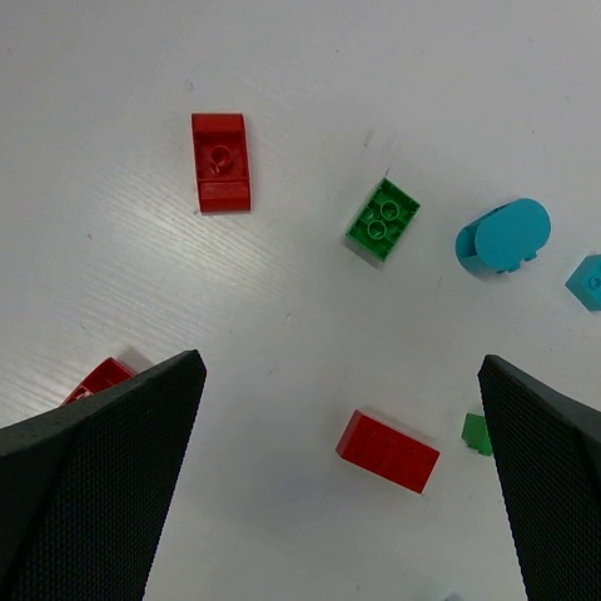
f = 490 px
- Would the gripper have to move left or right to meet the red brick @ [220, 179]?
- left
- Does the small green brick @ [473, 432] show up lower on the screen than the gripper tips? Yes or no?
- yes
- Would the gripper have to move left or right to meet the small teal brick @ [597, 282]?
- right
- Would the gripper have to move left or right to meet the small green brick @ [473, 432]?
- right
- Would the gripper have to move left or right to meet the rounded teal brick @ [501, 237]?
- right
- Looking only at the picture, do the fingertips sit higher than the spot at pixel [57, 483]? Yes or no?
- yes
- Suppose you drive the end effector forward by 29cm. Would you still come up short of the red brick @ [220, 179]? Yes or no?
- no
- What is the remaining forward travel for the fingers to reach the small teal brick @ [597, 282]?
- around 6.6in
